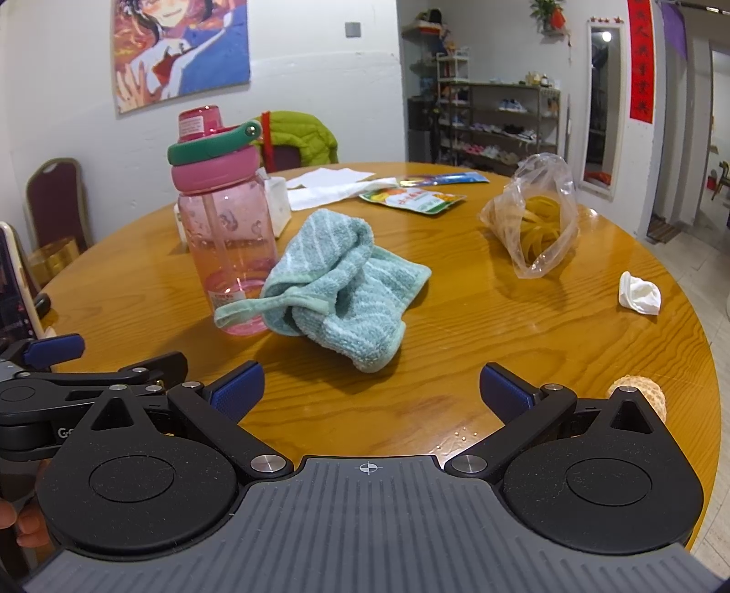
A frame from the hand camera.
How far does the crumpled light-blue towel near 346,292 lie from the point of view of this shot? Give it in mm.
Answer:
Around 253mm
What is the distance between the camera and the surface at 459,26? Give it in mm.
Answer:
Around 2759mm
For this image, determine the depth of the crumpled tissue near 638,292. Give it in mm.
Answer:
Around 263mm
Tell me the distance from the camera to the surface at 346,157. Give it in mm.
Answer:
Around 1734mm
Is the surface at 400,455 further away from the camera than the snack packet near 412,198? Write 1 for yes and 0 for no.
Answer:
0
